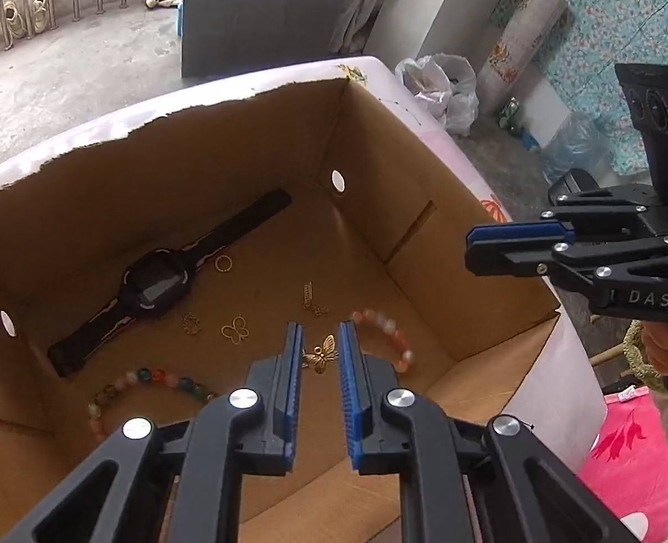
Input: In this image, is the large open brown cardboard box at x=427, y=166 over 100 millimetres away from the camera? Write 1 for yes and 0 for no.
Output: 1
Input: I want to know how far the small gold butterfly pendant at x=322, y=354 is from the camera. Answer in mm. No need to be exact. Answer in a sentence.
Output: The camera sees the small gold butterfly pendant at x=322, y=354 at a depth of 234 millimetres.
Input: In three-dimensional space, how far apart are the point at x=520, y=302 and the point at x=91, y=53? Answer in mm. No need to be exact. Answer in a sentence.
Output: The real-world distance between the point at x=520, y=302 and the point at x=91, y=53 is approximately 1709 millimetres.
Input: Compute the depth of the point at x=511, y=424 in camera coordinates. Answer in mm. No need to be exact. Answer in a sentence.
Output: The scene depth at the point at x=511, y=424 is 72 millimetres.
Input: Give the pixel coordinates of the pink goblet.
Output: This image doesn't seem to have a pink goblet in it.
